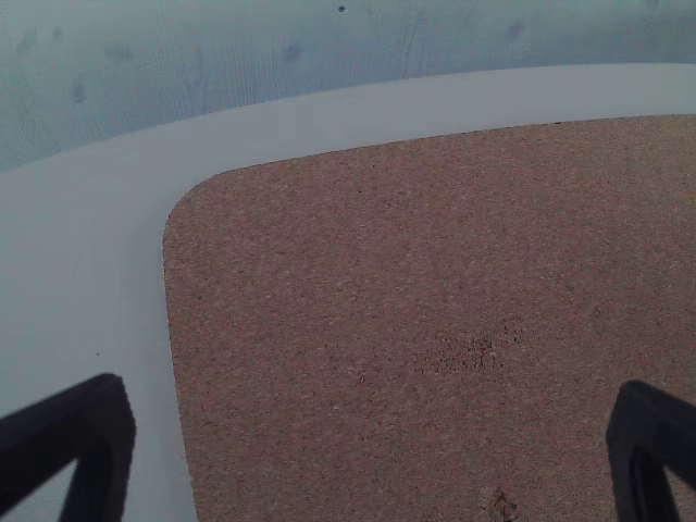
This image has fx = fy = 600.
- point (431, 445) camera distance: 23.3 centimetres
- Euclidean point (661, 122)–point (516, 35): 39.2 centimetres
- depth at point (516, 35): 66.9 centimetres
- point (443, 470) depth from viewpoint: 22.8 centimetres
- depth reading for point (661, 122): 32.9 centimetres
